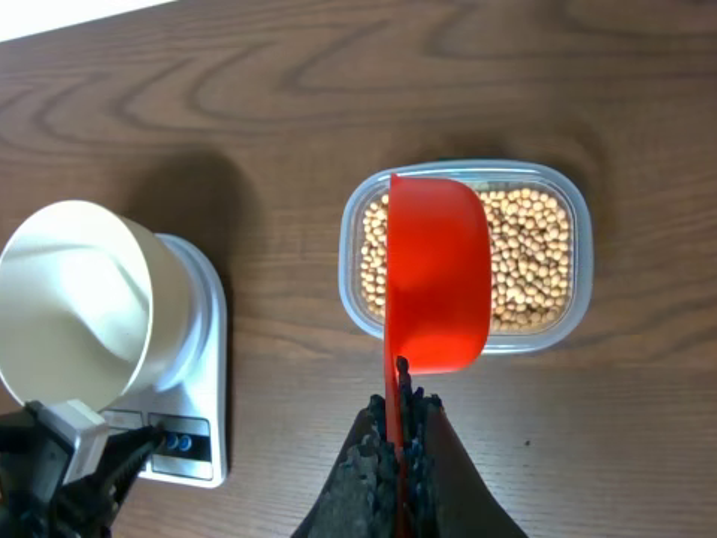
The spot at pixel <268, 320> appears at a camera distance of 17.1 inches.
Of the spot at pixel <701, 93> and the spot at pixel <436, 76>, the lower depth value goes to the spot at pixel <701, 93>.
The distance from the camera to the spot at pixel <402, 399> comes out to 3.5 inches.
Looking through the camera, the spot at pixel <172, 154> is about 19.0 inches away.
The z-distance from the camera to the spot at pixel <662, 42> is 13.2 inches.
From the lens, the spot at pixel <14, 183> is about 22.1 inches away.
